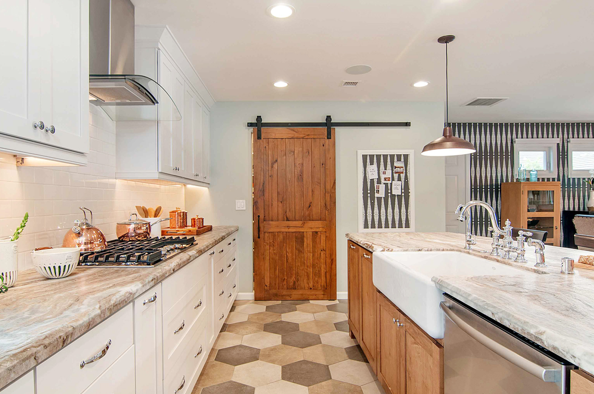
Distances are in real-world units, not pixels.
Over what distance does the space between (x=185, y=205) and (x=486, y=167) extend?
16.1ft

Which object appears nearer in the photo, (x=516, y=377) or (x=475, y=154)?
(x=516, y=377)

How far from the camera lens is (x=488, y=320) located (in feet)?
3.30

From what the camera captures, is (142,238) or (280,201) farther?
(280,201)

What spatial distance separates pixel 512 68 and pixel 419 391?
3115 millimetres

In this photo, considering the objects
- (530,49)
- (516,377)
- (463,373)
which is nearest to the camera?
(516,377)

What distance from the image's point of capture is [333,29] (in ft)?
7.92

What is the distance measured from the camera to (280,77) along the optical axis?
11.0 feet

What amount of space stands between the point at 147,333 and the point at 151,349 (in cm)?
8

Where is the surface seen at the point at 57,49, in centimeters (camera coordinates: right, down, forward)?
(-88, -54, 118)

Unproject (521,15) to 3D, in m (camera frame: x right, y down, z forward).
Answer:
(1.52, -1.24, 2.27)

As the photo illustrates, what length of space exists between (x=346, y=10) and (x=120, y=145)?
72.1 inches

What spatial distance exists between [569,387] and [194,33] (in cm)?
272

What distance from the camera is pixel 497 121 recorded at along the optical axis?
558 cm

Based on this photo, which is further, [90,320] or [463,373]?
[463,373]

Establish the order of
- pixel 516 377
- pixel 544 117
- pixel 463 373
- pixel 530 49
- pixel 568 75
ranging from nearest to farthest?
pixel 516 377
pixel 463 373
pixel 530 49
pixel 568 75
pixel 544 117

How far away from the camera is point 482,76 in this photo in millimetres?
3404

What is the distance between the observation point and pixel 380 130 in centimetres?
422

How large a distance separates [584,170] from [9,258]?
24.5 ft

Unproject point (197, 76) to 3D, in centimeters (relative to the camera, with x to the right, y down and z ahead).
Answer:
(-98, -119, 320)

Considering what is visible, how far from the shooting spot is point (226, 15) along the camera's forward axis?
2.21 meters

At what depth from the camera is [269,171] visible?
159 inches

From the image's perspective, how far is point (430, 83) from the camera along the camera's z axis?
3600 millimetres
